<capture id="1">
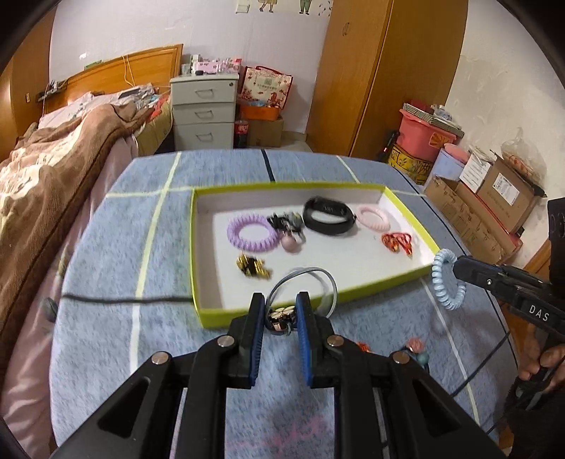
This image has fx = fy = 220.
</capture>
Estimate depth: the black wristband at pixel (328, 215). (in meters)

0.276

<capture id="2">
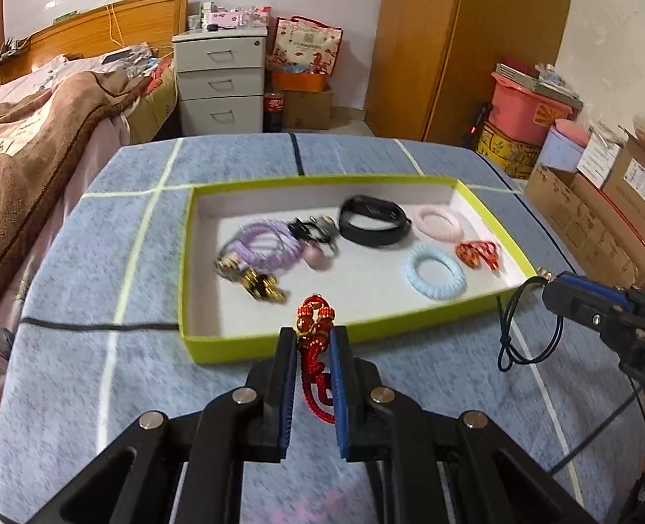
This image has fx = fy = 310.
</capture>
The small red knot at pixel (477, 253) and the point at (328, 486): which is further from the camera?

small red knot at pixel (477, 253)

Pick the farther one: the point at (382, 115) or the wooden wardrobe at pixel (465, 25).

point at (382, 115)

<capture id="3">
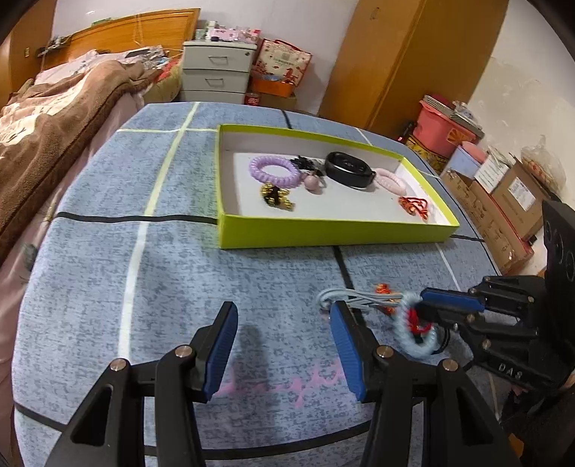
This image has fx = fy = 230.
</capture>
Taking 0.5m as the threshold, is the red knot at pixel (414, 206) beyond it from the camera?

no

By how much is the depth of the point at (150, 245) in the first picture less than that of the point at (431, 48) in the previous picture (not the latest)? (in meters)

0.671

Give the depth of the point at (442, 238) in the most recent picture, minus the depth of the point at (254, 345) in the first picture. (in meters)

0.161

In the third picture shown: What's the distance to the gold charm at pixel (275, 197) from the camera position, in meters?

0.199

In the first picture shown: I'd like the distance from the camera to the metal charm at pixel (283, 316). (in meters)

0.122

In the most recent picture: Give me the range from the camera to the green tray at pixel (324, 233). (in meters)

0.172

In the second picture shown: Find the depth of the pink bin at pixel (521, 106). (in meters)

0.784

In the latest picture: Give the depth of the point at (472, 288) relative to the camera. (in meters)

0.145

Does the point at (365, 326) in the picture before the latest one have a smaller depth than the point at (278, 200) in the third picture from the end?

yes

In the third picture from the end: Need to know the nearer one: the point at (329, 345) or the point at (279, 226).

point at (329, 345)

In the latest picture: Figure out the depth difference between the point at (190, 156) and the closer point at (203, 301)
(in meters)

0.095

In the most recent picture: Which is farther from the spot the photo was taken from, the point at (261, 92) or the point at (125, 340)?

point at (261, 92)

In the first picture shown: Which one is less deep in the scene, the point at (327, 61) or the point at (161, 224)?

point at (161, 224)

